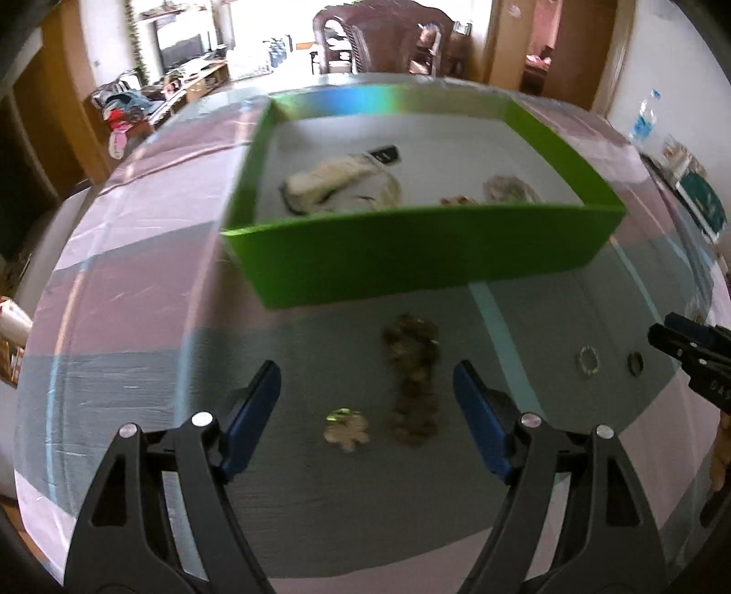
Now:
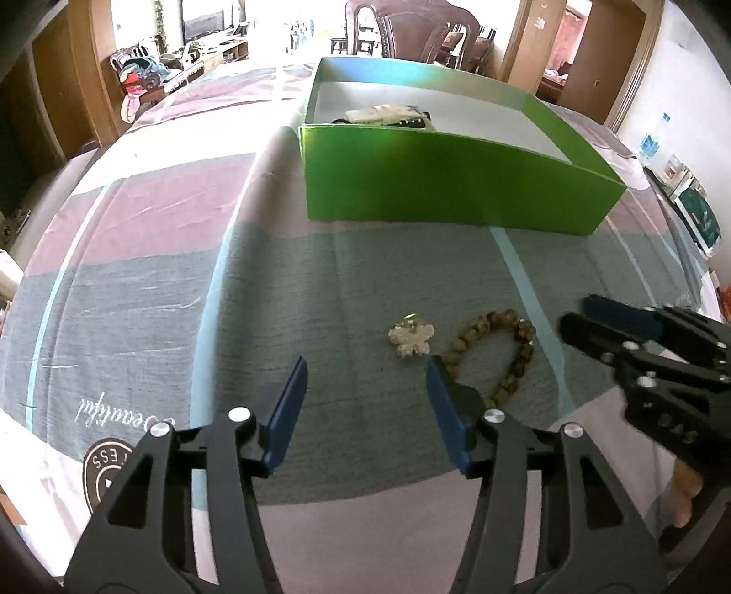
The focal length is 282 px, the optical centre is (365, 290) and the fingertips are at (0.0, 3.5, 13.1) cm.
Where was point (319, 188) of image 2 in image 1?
[267, 280]
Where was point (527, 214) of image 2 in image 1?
[513, 263]
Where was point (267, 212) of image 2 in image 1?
[224, 307]
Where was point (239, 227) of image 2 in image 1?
[196, 334]
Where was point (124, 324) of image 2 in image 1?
[118, 421]
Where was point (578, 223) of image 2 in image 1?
[573, 258]
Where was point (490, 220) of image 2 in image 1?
[471, 277]
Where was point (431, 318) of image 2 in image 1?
[390, 407]
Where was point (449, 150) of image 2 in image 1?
[409, 225]
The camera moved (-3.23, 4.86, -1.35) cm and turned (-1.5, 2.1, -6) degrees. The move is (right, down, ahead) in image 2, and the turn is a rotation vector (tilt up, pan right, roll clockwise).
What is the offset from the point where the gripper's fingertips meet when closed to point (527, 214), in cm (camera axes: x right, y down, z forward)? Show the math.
In image 1: (513, 263)
Lens distortion: too large to triangulate
Depth ~ 19.3 cm
Right of the camera ~ 12.9 cm
Down from the camera ~ -6.1 cm
Offset = (right, down, depth) - fingertips = (12.9, -6.1, 19.3) - (0.0, 3.5, 13.1) = (12.9, -9.6, 6.2) cm
If I closed now, would that point be between the fingertips? no
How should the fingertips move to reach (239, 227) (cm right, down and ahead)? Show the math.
In image 1: (196, 334)
Lens distortion: too large to triangulate
Depth ~ 15.7 cm
Right of the camera ~ -7.7 cm
Down from the camera ~ -3.9 cm
Offset = (right, down, depth) - fingertips = (-7.7, -3.9, 15.7) - (0.0, 3.5, 13.1) = (-7.7, -7.4, 2.6) cm
If I closed now, would that point be between the fingertips? no
